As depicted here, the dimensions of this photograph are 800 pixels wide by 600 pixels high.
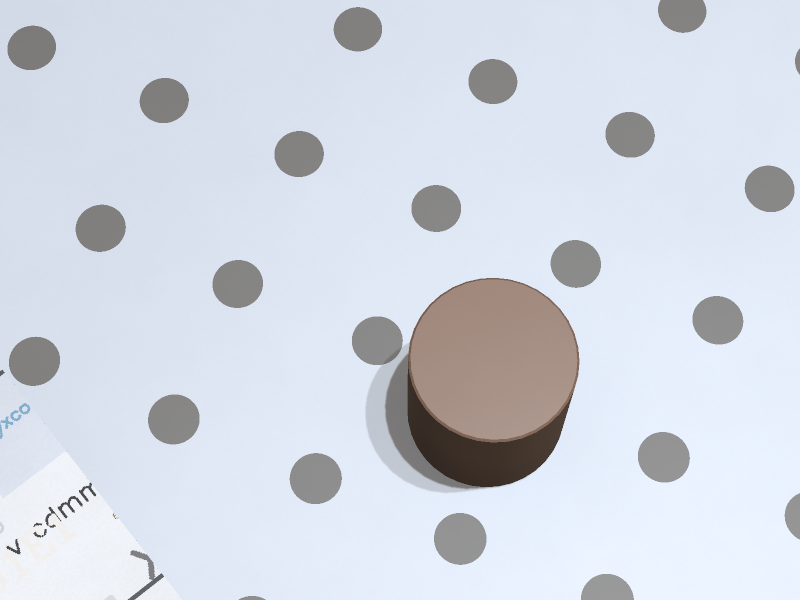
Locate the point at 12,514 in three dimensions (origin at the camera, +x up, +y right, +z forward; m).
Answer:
(-0.064, -0.116, 0.620)

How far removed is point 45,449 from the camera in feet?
2.053

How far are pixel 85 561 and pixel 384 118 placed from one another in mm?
168

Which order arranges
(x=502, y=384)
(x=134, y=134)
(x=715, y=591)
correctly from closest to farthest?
(x=502, y=384), (x=715, y=591), (x=134, y=134)

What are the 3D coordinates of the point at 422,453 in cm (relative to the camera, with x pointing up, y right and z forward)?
(-4.6, 0.7, 62.3)

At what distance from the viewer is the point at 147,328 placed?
63.8cm

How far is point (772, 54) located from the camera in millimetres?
666

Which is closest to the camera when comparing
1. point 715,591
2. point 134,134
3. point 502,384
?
point 502,384

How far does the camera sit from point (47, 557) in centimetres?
61.6

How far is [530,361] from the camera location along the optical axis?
575 mm

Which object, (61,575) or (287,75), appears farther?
(287,75)

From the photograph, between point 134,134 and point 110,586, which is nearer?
point 110,586

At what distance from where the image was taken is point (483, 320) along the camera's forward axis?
0.579 m

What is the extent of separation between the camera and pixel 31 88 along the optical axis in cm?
66.3

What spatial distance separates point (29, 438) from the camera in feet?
2.057

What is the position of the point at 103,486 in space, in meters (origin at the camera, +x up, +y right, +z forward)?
(-0.056, -0.089, 0.623)

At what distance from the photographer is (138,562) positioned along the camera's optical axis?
2.019 feet

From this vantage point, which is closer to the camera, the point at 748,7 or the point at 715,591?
the point at 715,591

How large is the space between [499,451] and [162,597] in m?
0.113

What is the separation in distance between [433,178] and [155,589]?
0.508 feet

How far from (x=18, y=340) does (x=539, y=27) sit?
0.194 meters

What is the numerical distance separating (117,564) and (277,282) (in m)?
0.100

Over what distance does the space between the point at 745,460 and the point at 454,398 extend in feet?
0.348
